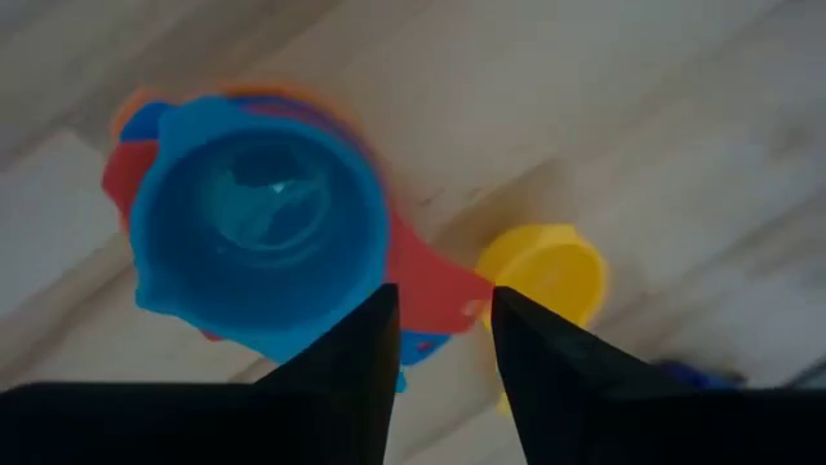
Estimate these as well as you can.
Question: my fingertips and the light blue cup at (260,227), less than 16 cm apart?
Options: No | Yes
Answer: Yes

